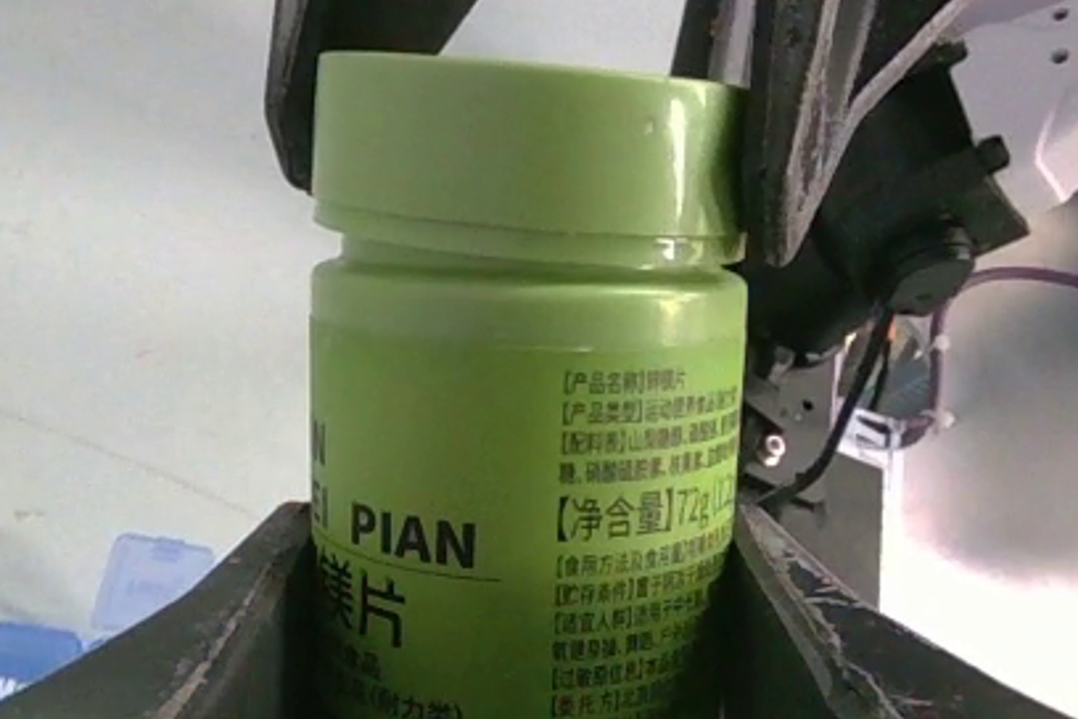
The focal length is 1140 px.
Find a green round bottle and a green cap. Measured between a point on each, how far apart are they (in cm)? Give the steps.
Green round bottle: at (524, 300), depth ≈ 10.8 cm
Green cap: at (500, 159), depth ≈ 10.7 cm
Offset across the image ≈ 1.3 cm
Depth offset = 10.8 - 10.7 = 0.1 cm
Straight-line distance = sqrt(offset across the image^2 + depth offset^2) = sqrt(1.3^2 + 0.1^2) = 1.3 cm
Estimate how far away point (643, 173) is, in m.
0.109
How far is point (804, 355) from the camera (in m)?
0.528
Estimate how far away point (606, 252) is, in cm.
10.9
